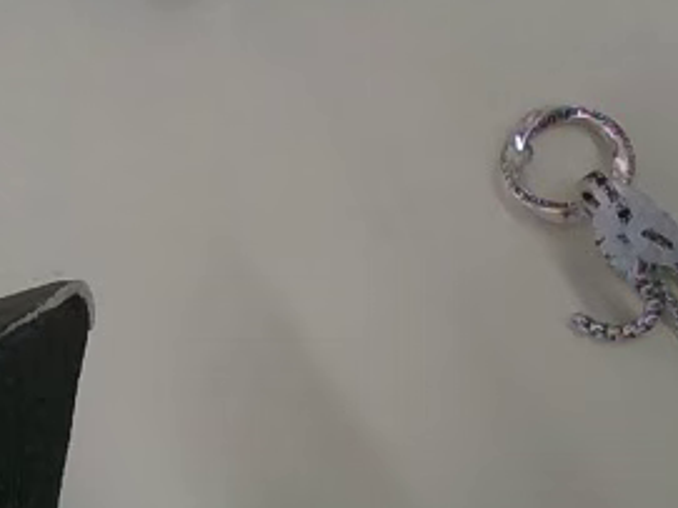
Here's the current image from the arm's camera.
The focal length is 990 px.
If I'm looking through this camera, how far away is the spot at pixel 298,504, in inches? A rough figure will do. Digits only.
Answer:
6
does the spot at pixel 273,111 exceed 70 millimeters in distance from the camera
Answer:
Yes.
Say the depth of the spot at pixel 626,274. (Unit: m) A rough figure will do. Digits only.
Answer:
0.15
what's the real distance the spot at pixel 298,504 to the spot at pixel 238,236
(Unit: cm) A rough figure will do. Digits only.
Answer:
4
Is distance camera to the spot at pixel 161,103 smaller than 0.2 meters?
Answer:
Yes.
